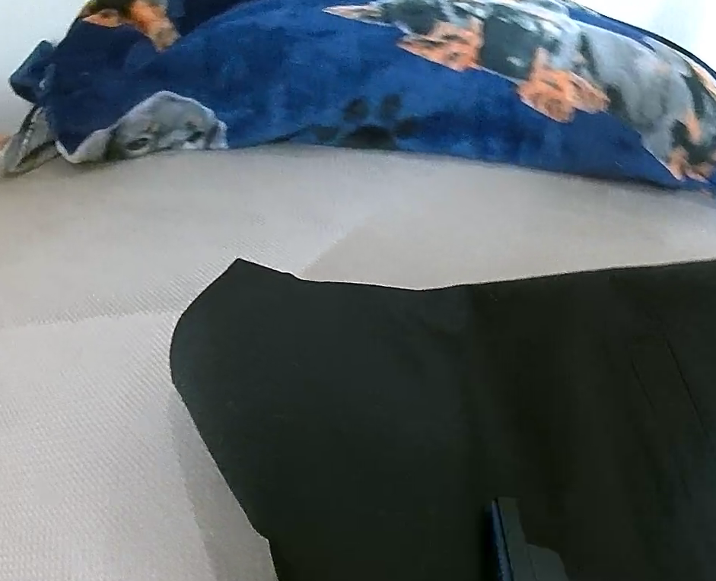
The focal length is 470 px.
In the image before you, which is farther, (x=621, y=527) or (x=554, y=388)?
(x=554, y=388)

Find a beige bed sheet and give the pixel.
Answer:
[31, 466]

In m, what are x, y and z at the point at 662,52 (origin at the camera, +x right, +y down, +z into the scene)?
(0.290, -0.270, 0.368)

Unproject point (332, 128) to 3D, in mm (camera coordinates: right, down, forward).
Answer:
(-23, -123, 340)

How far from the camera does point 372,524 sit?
100 millimetres

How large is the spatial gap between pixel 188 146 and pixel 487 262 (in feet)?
0.798

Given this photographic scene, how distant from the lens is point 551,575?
77 mm

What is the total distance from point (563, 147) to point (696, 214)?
18.3cm

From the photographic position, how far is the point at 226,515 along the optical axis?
14.5 centimetres

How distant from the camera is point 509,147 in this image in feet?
1.192

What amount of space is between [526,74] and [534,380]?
29.7cm

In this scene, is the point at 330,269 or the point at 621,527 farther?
the point at 330,269

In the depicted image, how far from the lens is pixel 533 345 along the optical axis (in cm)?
14.9

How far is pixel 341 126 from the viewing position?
34.1 centimetres

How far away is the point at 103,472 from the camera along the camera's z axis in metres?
0.151

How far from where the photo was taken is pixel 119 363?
0.189 metres

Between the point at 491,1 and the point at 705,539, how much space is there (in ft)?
1.413

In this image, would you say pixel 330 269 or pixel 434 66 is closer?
pixel 330 269
